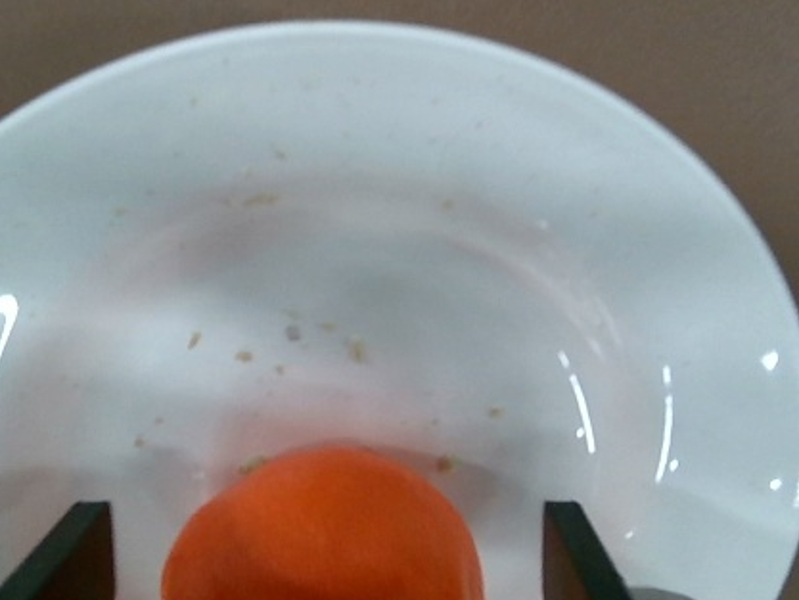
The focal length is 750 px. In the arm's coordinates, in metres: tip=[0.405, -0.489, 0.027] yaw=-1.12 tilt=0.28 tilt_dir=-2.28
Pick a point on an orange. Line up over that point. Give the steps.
Orange: at (324, 576)
Going straight down, the gripper lands at: (329, 519)
Gap right in the picture ≈ -0.002 m
Gap up in the picture ≈ 0.007 m, after correcting for the viewing angle (in raw pixels, the point is below the landing spot)
Picture right, in the arm's axes = (cos(yaw), sin(yaw)) = (cos(-1.12), sin(-1.12)) = (0.436, -0.900)
Picture up, in the arm's axes = (-sin(yaw), cos(yaw)) = (0.900, 0.436)
Move = gap right * picture right + gap up * picture up = -0.002 * (0.436, -0.900) + 0.007 * (0.900, 0.436) = (0.005, 0.005) m
New position = tip + move = (0.405, -0.489) + (0.005, 0.005) = (0.410, -0.484) m
Distance to move = sqrt(0.005^2 + 0.005^2) = 0.007 m
Lined up to begin with (within 0.02 m)? 0.007 < 0.02, so yes
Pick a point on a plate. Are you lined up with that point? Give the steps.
Plate: at (332, 154)
Going straight down, the gripper lands at: (329, 519)
Gap right in the picture ≈ 0.005 m
Gap up in the picture ≈ 0.077 m
Picture right, in the arm's axes = (cos(yaw), sin(yaw)) = (cos(-1.12), sin(-1.12)) = (0.436, -0.900)
Picture up, in the arm's axes = (-sin(yaw), cos(yaw)) = (0.900, 0.436)
Move = gap right * picture right + gap up * picture up = 0.005 * (0.436, -0.900) + 0.077 * (0.900, 0.436) = (0.071, 0.029) m
New position = tip + move = (0.405, -0.489) + (0.071, 0.029) = (0.476, -0.460) m
Distance to move = sqrt(0.071^2 + 0.029^2) = 0.077 m
Lined up (within 0.02 m)? 0.077 >= 0.02, so no
